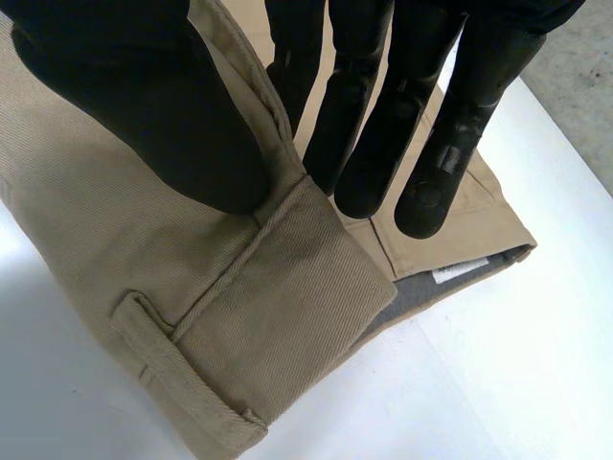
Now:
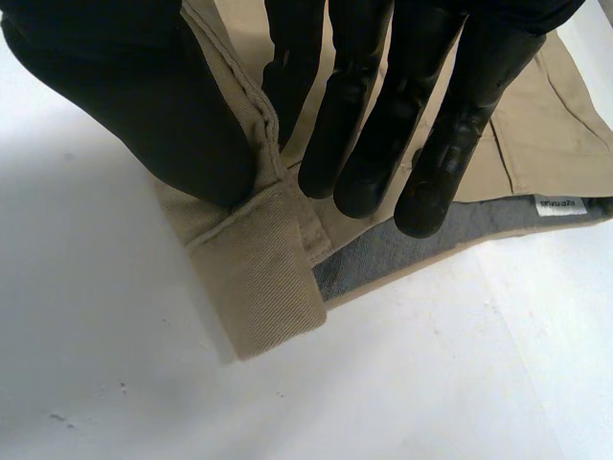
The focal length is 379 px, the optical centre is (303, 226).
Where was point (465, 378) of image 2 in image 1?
[387, 388]
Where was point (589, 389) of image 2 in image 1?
[511, 375]
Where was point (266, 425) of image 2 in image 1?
out of view
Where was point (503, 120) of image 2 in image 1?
hidden
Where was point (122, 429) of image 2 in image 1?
out of view
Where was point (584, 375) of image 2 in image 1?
[505, 363]
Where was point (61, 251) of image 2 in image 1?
out of view
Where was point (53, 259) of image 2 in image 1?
out of view
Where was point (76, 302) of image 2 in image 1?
out of view
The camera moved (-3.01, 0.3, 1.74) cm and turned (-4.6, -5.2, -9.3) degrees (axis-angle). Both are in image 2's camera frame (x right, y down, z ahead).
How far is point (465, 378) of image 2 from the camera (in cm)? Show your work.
In image 1: (387, 388)
Lens distortion: small
Without the rotation = (387, 388) rotated by (4.6, 5.2, 9.3) degrees = (396, 370)
Disparity in x = 396 − 465 = -69 px
Pixels from centre = 396 − 303 = 93 px
Depth = (focal length × move right − pixels from centre × move ahead) ÷ disparity = (379 × (-3.01) − 93 × 1.74) ÷ (-69) = (-1140.79 − 161.82) ÷ (-69) = -1302.61 ÷ (-69) = 18.9 cm
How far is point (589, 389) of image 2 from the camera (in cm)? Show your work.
In image 1: (511, 375)
Lens distortion: small
Without the rotation = (511, 375) rotated by (4.6, 5.2, 9.3) degrees = (525, 382)
Disparity in x = 525 − 589 = -64 px
Pixels from centre = 525 − 303 = 222 px
Depth = (focal length × move right − pixels from centre × move ahead) ÷ disparity = (379 × (-3.01) − 222 × 1.74) ÷ (-64) = (-1140.79 − 386.28) ÷ (-64) = -1527.07 ÷ (-64) = 23.9 cm
